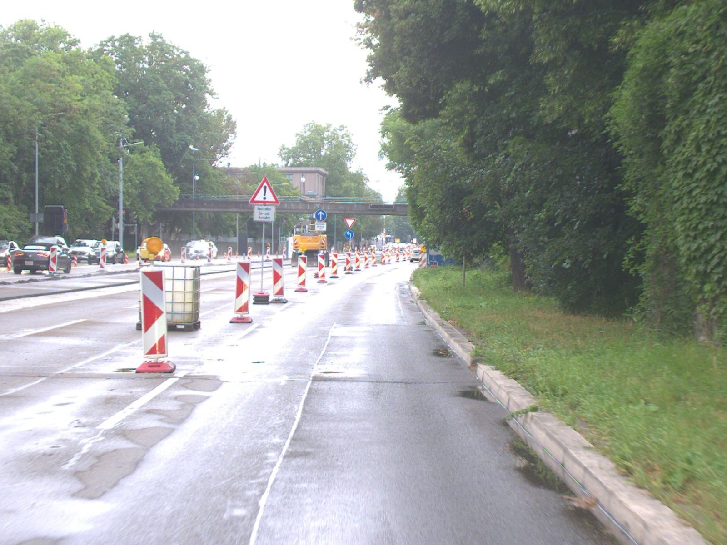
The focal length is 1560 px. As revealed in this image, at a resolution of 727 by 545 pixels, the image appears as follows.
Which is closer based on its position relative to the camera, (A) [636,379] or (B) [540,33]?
(A) [636,379]

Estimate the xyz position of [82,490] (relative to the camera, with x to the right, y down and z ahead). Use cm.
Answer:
(-171, 132, 950)

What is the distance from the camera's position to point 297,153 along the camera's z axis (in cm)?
4266

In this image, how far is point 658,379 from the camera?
47.9 feet

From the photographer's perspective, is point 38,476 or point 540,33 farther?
point 540,33

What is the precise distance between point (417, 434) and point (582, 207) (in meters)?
14.3

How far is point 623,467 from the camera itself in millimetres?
9917

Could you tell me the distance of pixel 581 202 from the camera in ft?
88.6

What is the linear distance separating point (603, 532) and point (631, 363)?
7685 mm

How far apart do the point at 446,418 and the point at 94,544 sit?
6199 mm

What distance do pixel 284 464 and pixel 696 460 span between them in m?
2.98

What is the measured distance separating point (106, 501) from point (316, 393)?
22.5 ft

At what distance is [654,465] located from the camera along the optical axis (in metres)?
8.91

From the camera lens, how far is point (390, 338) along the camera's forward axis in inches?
977

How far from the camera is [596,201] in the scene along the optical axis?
1023 inches

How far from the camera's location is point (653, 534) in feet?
25.8

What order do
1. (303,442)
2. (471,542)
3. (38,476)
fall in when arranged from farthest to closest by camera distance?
(303,442) > (38,476) > (471,542)

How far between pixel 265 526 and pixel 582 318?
59.1 feet

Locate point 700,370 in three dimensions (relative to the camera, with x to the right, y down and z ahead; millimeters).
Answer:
(3103, 896, 14316)

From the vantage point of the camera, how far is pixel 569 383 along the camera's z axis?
14.2 m

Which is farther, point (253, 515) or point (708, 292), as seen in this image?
point (708, 292)

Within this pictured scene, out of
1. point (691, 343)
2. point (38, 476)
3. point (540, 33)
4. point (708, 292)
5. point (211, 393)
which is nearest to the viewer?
point (38, 476)

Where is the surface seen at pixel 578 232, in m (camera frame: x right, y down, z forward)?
(3.76, -0.69, 27.23)
